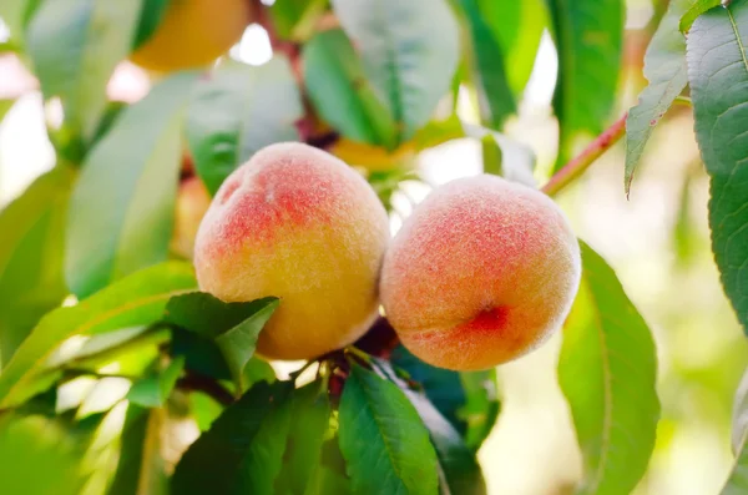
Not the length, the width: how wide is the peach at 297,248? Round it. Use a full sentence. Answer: A gripper closing on the peach at 297,248 needs an opening of about 0.07 meters.
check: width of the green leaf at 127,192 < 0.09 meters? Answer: yes
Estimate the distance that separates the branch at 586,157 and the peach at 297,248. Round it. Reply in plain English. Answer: Straight-line distance, the branch at 586,157 to the peach at 297,248: 0.11 meters.
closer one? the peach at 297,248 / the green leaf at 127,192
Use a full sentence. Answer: Comparing the peach at 297,248 with the green leaf at 127,192, the nearer to the camera is the peach.
